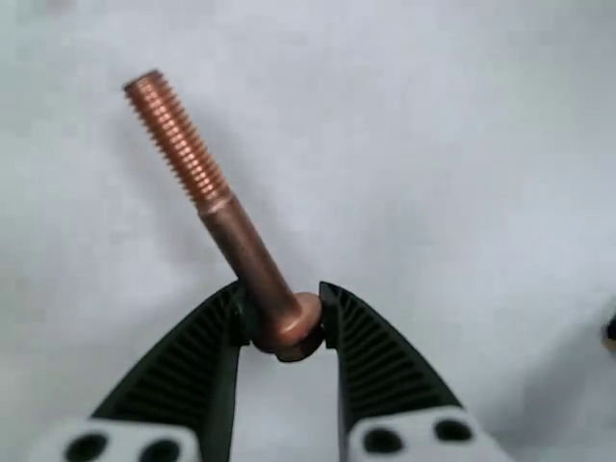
The copper bolt at pixel <217, 206> lies at roughly 4.4 inches from the camera.
Seen from the camera, the point at <178, 304> lies at a depth of 6.0 inches.
The point at <150, 314> has a depth from the camera of 6.0 inches.
The distance between the lens and the point at <220, 343> is 4.1 inches.
